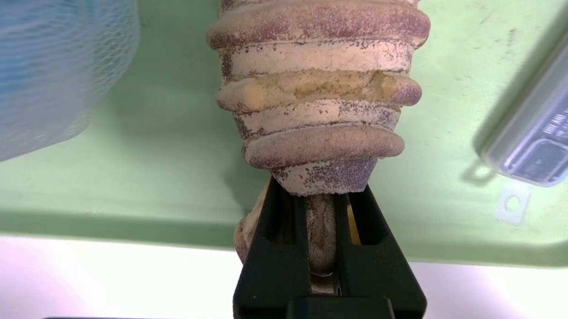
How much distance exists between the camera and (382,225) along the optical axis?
3.38 inches

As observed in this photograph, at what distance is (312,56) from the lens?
0.075 m

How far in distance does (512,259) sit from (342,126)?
0.553 feet

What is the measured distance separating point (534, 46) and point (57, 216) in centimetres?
23.4

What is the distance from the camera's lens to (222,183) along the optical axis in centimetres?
14.8

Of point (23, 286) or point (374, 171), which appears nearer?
point (374, 171)

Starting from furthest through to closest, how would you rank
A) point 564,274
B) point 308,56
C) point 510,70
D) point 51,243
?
1. point 564,274
2. point 51,243
3. point 510,70
4. point 308,56

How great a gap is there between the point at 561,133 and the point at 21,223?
0.835 ft

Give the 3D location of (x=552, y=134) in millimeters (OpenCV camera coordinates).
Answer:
(112, -10, 123)

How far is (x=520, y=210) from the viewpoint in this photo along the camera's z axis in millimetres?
162

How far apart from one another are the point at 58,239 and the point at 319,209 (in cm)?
14.0

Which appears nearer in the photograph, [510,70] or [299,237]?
[299,237]

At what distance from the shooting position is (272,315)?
0.066m

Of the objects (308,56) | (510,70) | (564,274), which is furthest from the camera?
(564,274)

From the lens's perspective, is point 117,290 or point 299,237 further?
point 117,290

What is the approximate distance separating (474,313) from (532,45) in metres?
0.181

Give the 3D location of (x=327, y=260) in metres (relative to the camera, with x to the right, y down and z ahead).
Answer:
(0.013, 0.030, 0.089)

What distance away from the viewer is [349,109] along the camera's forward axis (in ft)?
0.257

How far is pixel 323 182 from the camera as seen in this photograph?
0.281 feet

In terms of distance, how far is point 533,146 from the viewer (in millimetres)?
126

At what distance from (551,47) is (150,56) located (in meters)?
0.161

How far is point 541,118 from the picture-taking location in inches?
4.75

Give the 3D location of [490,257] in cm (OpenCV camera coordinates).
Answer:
(12.3, 5.8, 17.5)
